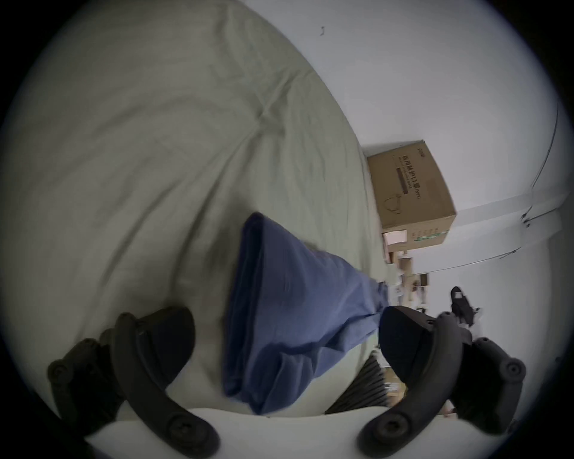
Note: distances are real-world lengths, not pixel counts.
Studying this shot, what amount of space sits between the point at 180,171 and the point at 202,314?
12.7 cm

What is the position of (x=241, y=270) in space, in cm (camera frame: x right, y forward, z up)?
(-4.2, 15.0, -3.7)

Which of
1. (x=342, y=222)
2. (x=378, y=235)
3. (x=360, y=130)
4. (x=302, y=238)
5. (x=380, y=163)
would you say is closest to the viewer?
(x=302, y=238)

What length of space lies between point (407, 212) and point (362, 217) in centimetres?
49.5

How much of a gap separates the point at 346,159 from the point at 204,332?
64.4 cm

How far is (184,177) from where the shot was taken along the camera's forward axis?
0.426ft

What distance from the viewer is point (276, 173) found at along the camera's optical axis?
0.232 meters

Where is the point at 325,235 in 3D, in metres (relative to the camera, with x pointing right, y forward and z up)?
(0.071, 0.307, -0.010)

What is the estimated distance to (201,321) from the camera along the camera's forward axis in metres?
0.117

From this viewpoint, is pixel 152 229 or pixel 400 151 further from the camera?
pixel 400 151

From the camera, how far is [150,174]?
0.347 ft

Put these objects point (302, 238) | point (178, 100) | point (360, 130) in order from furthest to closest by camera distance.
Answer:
point (360, 130) > point (302, 238) > point (178, 100)

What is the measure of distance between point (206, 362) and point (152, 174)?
167 millimetres

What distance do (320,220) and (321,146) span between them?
22.1 centimetres

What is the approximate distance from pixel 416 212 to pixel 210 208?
3.361 ft

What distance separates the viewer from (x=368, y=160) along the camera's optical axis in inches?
44.21

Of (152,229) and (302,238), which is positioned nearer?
(152,229)

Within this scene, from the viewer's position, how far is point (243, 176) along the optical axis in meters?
0.184

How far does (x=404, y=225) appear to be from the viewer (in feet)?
2.670

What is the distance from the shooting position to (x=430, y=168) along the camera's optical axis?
77.6cm

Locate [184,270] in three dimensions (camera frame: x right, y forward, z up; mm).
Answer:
(-83, 118, -32)

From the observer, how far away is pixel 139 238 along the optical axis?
0.095m

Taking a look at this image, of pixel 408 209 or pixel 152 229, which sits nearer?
pixel 152 229
